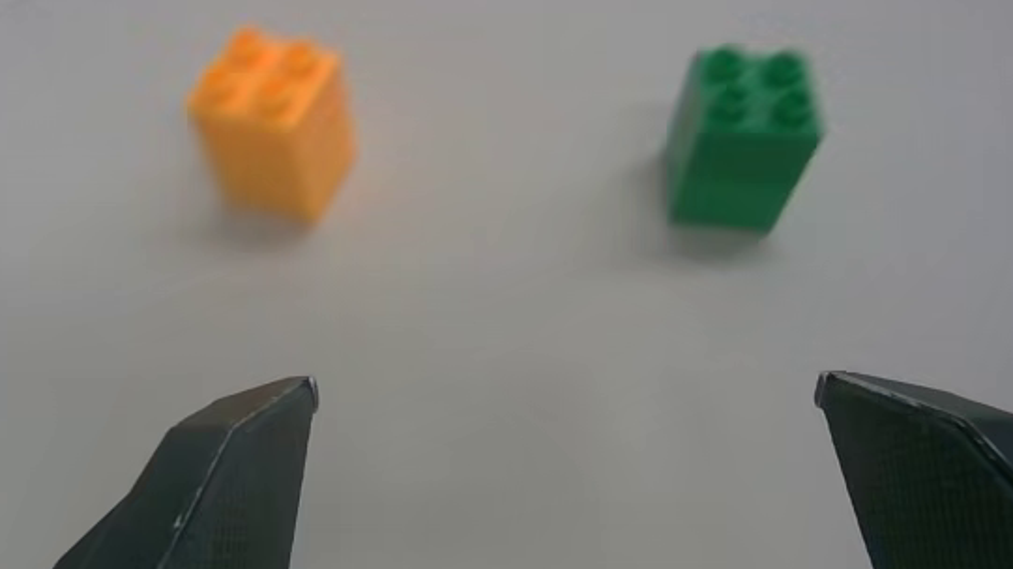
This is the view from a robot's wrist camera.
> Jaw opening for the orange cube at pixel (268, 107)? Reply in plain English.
4.1 cm
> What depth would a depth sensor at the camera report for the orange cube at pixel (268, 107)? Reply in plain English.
It's about 16.4 cm away.
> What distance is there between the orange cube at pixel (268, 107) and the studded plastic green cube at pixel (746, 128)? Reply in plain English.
Roughly 10.7 cm.
